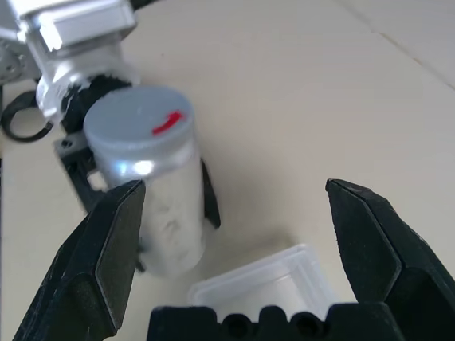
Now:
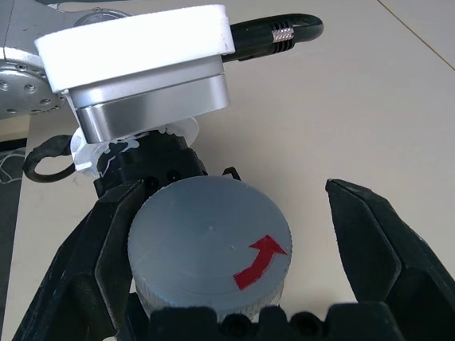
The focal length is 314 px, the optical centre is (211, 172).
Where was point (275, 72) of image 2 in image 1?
[225, 53]
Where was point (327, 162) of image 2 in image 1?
[277, 120]
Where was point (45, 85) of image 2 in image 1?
[8, 54]
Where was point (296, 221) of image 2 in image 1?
[253, 171]
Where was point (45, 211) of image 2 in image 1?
[26, 193]
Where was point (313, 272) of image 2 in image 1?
[270, 209]
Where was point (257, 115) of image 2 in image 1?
[212, 91]
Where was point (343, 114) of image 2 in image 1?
[288, 80]
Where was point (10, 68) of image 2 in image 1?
out of view
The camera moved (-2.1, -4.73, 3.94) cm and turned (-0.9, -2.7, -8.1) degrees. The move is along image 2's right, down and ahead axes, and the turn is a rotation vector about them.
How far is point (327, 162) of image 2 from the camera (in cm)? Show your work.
In image 1: (277, 120)
Lens distortion: small
Corrected for the turn = (277, 120) rotated by (0.9, 2.7, 8.1) degrees = (300, 125)
Shift in y = 125 - 162 = -37 px
Pixels from centre = 125 - 172 = -47 px
Depth = (focal length · move down - pixels from centre · move ahead) / shift = (314 · (-4.73) - (-47) · 3.94) / (-37) = (-1485.22 - (-185.18)) / (-37) = -1300.04 / (-37) = 35.1 cm
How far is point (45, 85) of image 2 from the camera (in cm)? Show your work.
In image 1: (8, 54)
Lens distortion: small
Corrected for the turn = (8, 54) rotated by (0.9, 2.7, 8.1) degrees = (45, 26)
Shift in y = 26 - 85 = -59 px
Pixels from centre = 26 - 172 = -146 px
Depth = (focal length · move down - pixels from centre · move ahead) / shift = (314 · (-4.73) - (-146) · 3.94) / (-59) = (-1485.22 - (-575.24)) / (-59) = -909.98 / (-59) = 15.4 cm
